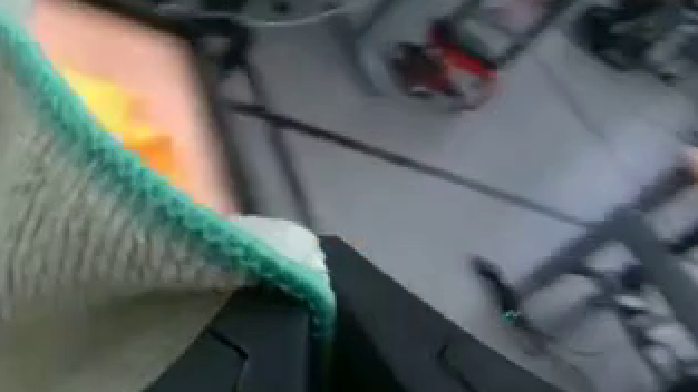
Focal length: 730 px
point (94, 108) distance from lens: 0.5 meters.
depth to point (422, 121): 3.5 meters.
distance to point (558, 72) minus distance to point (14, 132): 5.4 meters.
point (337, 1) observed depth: 3.6 meters.
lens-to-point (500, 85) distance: 4.7 meters.
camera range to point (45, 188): 0.1 meters.
